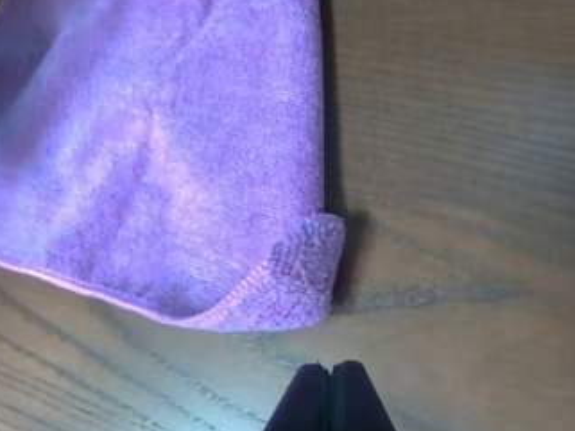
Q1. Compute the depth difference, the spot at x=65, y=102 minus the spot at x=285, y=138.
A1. 5.4 cm.

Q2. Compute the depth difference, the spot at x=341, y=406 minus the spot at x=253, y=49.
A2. -19.9 cm.

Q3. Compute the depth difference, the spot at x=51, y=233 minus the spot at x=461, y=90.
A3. 4.7 cm.

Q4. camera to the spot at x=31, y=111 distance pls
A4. 32.1 cm.

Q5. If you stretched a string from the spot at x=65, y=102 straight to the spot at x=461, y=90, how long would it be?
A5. 20.5 cm.

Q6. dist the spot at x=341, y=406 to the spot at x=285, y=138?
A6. 19.4 cm.

